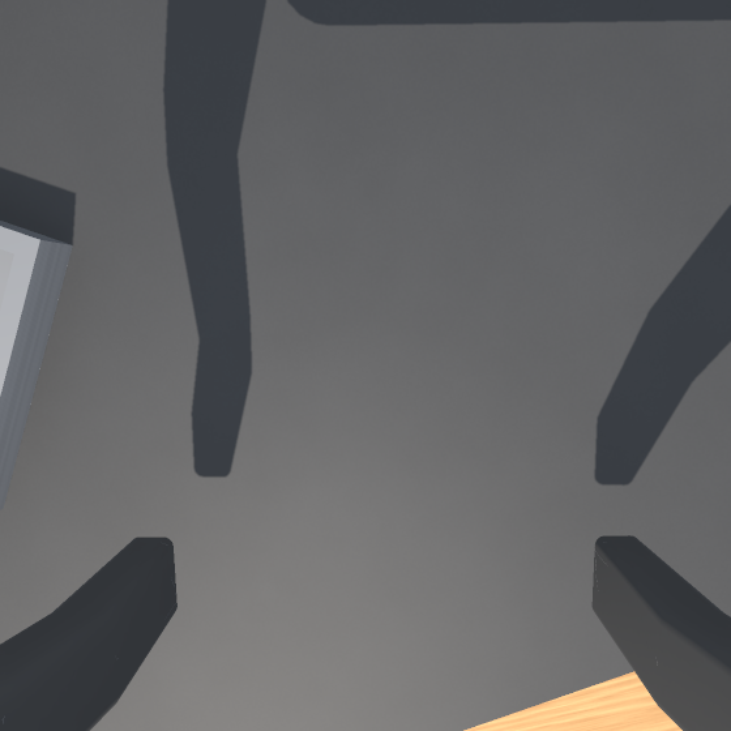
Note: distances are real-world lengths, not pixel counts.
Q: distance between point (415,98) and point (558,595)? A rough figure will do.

14 centimeters

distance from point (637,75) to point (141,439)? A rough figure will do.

16 centimeters

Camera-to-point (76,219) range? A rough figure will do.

15 centimeters

